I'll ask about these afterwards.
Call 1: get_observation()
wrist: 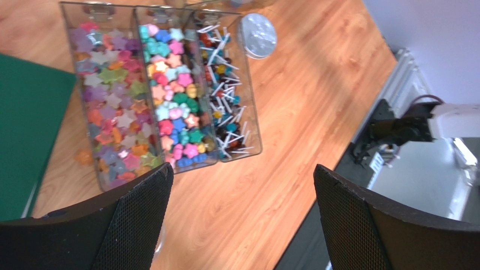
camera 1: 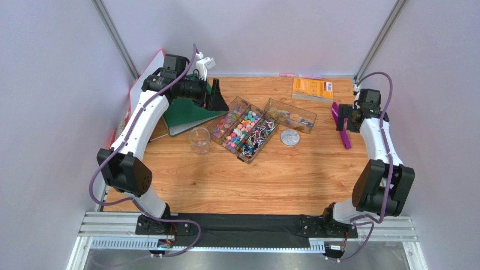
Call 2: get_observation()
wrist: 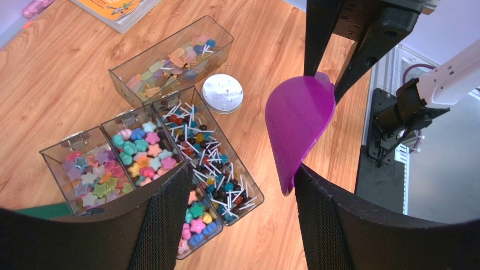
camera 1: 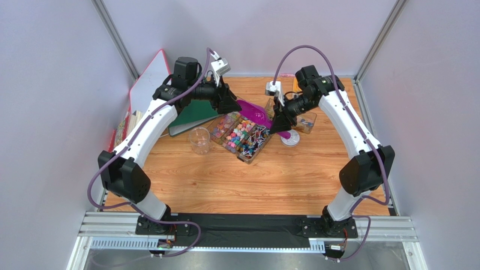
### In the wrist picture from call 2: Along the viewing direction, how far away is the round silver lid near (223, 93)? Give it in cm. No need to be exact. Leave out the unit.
49

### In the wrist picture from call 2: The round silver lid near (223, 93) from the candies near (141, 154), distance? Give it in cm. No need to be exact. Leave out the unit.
20

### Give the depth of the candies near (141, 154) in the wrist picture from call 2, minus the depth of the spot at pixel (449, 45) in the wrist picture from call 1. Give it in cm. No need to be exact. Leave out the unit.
-26

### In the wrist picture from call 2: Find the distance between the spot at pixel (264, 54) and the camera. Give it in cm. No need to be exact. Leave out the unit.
57

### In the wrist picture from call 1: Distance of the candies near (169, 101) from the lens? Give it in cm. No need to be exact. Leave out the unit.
38

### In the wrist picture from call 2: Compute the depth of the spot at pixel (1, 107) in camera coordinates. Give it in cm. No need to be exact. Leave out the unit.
38

